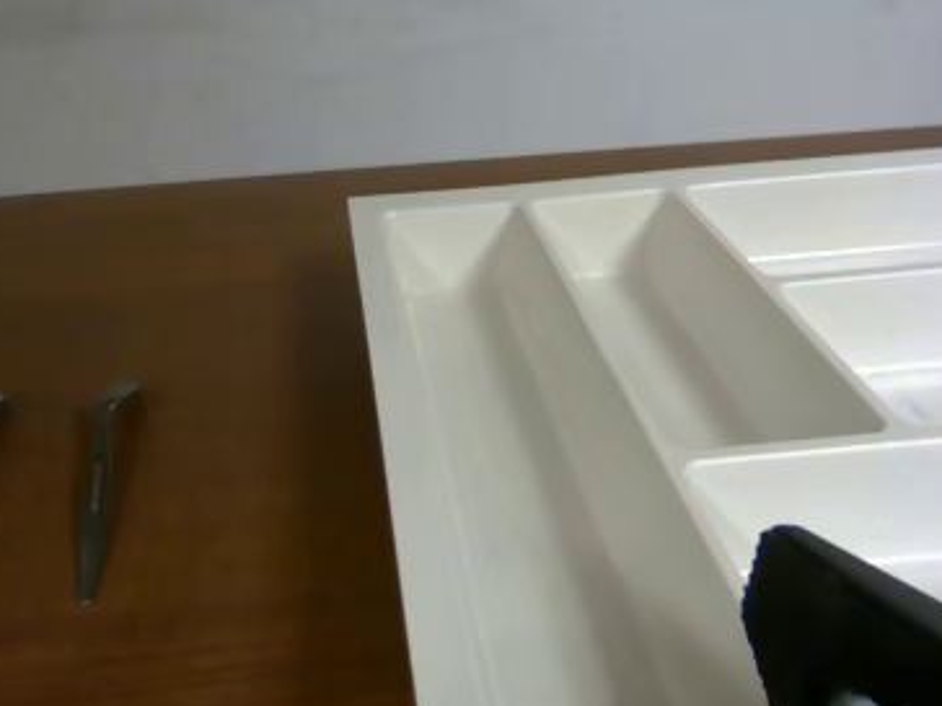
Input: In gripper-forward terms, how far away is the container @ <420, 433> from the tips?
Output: Around 16.2 cm
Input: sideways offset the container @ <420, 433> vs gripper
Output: Right 2.1 cm
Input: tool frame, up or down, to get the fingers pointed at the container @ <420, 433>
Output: Down
